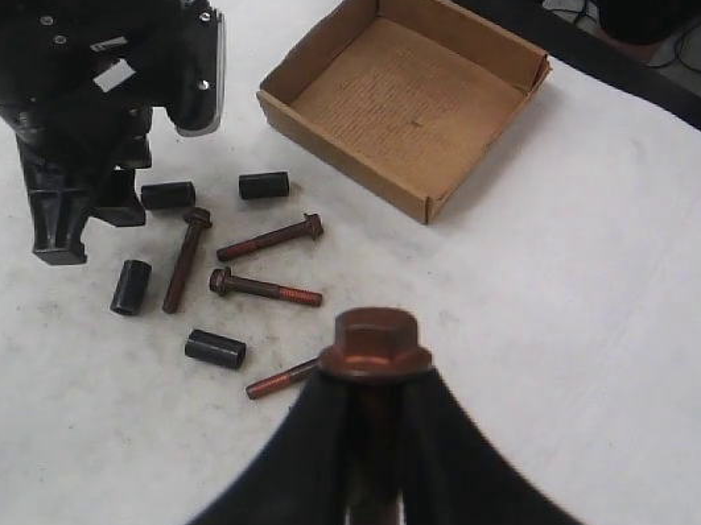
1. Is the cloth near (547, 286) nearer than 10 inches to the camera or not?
No.
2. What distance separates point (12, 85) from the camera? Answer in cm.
Point (12, 85) lies at roughly 29.4 centimeters from the camera.
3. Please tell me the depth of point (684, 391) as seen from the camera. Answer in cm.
Looking through the camera, point (684, 391) is about 40.3 centimeters away.
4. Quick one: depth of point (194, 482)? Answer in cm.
Measured from the camera, point (194, 482) is 39.9 centimeters away.
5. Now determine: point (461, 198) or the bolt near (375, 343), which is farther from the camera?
As for point (461, 198) and the bolt near (375, 343), the farther away is point (461, 198).
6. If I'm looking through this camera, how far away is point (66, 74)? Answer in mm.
The range from the camera to point (66, 74) is 300 millimeters.
